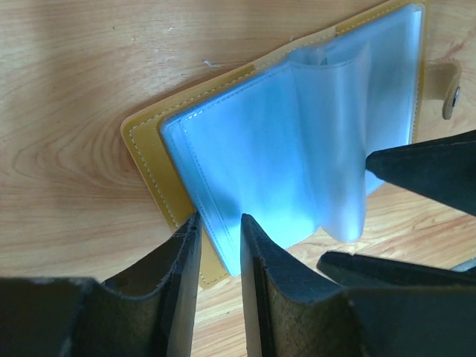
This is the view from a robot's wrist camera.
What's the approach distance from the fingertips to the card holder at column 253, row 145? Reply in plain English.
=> 2.0 centimeters in the pointing direction.
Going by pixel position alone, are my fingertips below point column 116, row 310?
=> Nope.
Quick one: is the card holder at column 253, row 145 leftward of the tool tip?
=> nope
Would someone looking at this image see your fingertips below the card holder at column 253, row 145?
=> Yep.
